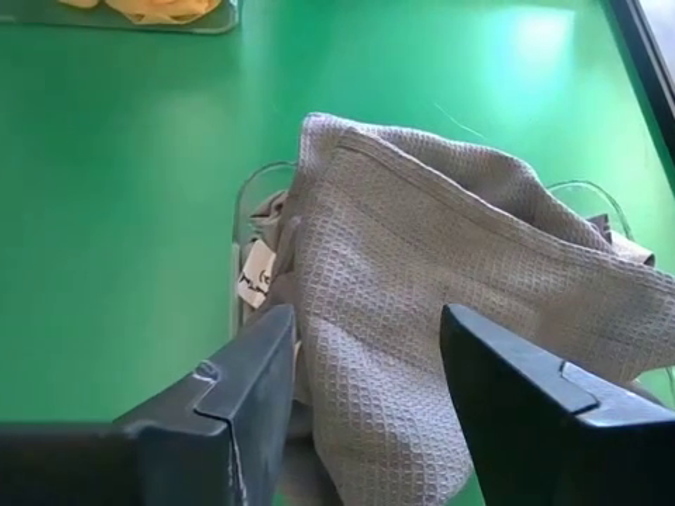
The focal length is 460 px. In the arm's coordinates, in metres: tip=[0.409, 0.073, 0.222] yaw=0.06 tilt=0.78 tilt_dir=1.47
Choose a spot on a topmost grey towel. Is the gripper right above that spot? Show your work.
Topmost grey towel: pixel (426, 225)
Spot straight below the gripper: (333, 377)
Gap right in the image ≈ 0.050 m
Gap up in the image ≈ 0.078 m
Image right, in the arm's axes = (cos(yaw), sin(yaw)) = (cos(0.06), sin(0.06)) = (0.998, 0.060)
Image up, in the arm's axes = (-sin(yaw), cos(yaw)) = (-0.060, 0.998)
Move = gap right × image right + gap up × image up = 0.050 × (0.998, 0.060) + 0.078 × (-0.060, 0.998) = (0.045, 0.081) m
New position = tip + move = (0.409, 0.073) + (0.045, 0.081) = (0.454, 0.154) m
Distance to move = √(0.045² + 0.081²) = 0.093 m
Lined up (within 0.02 m)? 0.093 ≥ 0.02, so no
